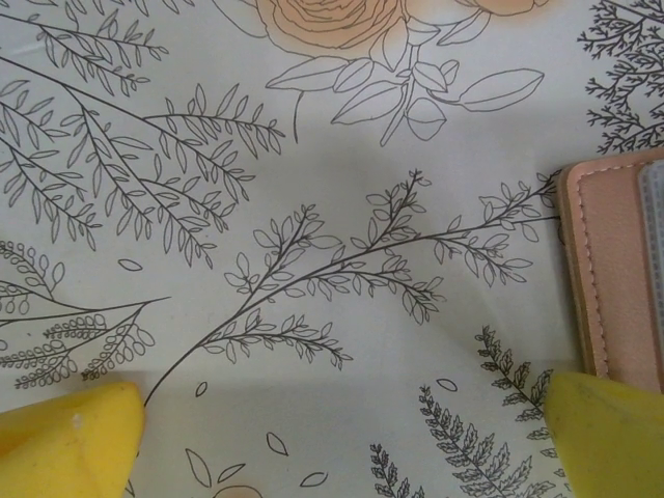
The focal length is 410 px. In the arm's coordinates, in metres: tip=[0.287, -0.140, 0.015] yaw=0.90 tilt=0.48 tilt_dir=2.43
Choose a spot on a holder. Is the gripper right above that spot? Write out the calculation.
Holder: at (611, 259)
Where the gripper would land: (343, 394)
Error right in the image: about 0.061 m
Error up in the image: about 0.031 m
Image right, in the arm's axes = (cos(yaw), sin(yaw)) = (cos(0.90), sin(0.90)) = (0.622, 0.783)
Image up, in the arm's axes = (-sin(yaw), cos(yaw)) = (-0.783, 0.622)
Move = error right * image right + error up * image up = 0.061 * (0.622, 0.783) + 0.031 * (-0.783, 0.622) = (0.014, 0.067) m
New position = tip + move = (0.287, -0.140) + (0.014, 0.067) = (0.301, -0.073) m
Distance to move = sqrt(0.014^2 + 0.067^2) = 0.068 m
Lined up (within 0.02 m)? 0.068 >= 0.02, so no
